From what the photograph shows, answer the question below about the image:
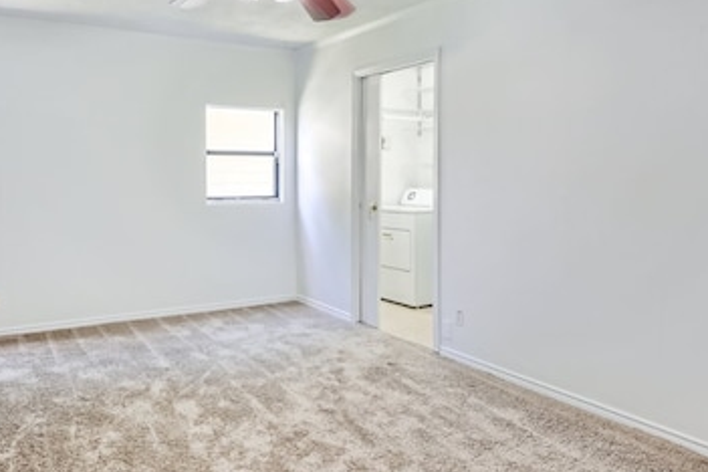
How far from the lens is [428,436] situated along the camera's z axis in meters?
3.09

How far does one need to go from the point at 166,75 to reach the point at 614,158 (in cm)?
351

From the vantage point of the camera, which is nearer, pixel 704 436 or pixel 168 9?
pixel 704 436

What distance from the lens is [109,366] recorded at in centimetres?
391

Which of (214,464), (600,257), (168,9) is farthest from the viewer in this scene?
(168,9)

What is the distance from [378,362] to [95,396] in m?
1.76

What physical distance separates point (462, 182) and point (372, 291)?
1.48 m

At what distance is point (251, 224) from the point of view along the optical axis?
5.62 metres

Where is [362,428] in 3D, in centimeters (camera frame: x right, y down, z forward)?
(2, 91, 315)

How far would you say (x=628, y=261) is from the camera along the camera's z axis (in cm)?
323

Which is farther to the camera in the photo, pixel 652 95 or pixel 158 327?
pixel 158 327

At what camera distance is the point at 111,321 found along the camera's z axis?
16.2 feet

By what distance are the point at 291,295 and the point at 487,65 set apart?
118 inches

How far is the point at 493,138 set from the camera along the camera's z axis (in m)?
3.88

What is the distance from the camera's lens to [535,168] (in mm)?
3644

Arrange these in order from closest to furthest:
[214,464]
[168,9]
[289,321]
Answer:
[214,464] < [168,9] < [289,321]

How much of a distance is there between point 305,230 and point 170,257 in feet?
4.19

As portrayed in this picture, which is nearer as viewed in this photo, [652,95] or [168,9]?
[652,95]

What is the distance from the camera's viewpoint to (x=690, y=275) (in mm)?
2992

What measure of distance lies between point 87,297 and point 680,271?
13.2 ft

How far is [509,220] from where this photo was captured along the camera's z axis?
3.84 metres

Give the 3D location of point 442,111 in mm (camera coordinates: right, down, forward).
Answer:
(581, -845, 4193)

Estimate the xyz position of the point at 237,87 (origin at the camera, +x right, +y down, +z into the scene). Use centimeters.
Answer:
(-107, -135, 542)
